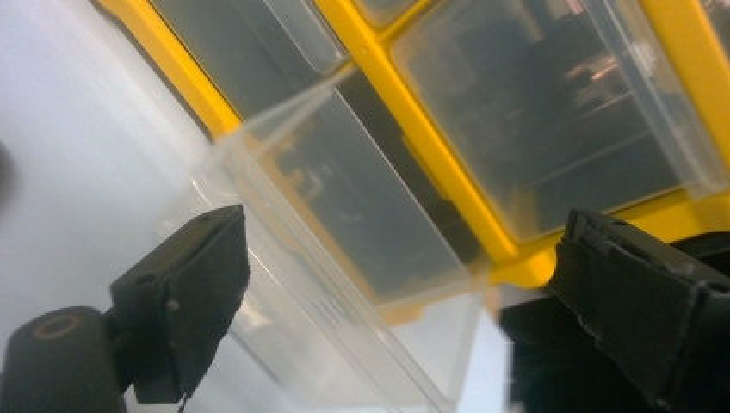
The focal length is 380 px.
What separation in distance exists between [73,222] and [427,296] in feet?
0.575

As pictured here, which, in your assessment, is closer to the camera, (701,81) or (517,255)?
(701,81)

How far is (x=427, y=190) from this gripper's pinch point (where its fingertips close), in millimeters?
77

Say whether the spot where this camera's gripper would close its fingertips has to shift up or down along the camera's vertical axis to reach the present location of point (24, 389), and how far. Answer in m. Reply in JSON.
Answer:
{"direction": "down", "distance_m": 0.016}

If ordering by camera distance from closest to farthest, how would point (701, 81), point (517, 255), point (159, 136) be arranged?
point (701, 81), point (517, 255), point (159, 136)

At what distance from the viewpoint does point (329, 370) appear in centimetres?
22.3

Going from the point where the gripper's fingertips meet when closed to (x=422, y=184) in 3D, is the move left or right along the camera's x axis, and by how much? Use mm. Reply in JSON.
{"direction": "right", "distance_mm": 20}

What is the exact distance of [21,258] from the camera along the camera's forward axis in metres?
0.142

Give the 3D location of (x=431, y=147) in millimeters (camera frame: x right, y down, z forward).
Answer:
(31, -27, 173)

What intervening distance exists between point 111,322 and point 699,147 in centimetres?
17.9

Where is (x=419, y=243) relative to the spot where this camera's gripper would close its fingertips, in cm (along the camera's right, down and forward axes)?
(2.1, 1.4, 8.9)

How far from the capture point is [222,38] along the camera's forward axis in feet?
0.644

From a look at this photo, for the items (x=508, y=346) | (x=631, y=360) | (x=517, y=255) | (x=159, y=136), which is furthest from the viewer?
(x=508, y=346)

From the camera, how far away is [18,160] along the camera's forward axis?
15.3 cm

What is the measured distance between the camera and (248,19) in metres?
0.185

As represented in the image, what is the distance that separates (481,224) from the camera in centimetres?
18.1

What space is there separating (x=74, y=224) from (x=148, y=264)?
0.126 metres

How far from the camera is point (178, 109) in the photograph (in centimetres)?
22.0

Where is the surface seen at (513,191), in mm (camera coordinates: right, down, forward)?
(69, -6, 173)

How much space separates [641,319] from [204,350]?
0.082m

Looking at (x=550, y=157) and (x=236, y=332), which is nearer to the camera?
(x=550, y=157)

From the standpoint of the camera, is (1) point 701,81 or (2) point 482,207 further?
(2) point 482,207

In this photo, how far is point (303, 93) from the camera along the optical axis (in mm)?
189

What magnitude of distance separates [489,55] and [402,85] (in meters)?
0.038

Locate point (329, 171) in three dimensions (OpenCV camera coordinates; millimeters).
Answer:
(-19, -19, 207)

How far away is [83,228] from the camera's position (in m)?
0.160

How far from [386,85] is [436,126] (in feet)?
0.096
